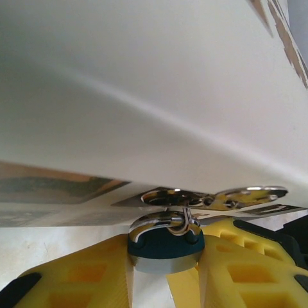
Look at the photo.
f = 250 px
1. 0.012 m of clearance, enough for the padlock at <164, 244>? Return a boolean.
false
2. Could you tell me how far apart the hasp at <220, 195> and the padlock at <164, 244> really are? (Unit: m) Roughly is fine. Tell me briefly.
Best guess: 0.02 m.
